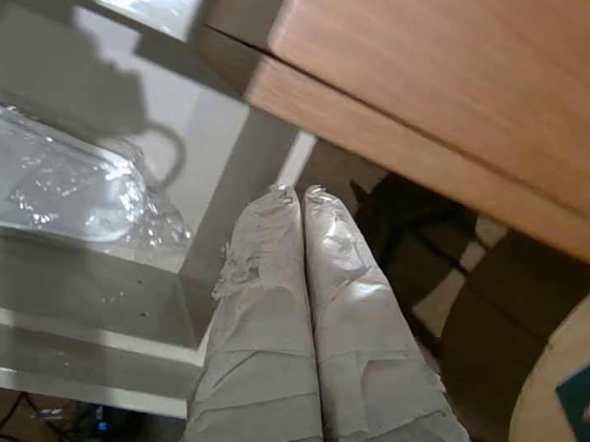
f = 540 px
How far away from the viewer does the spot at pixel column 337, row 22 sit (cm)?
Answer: 20.0 centimetres
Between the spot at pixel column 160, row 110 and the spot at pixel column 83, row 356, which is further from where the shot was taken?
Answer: the spot at pixel column 160, row 110
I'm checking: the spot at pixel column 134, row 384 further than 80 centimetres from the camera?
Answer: no
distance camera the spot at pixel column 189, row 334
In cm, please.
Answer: 50.7 centimetres
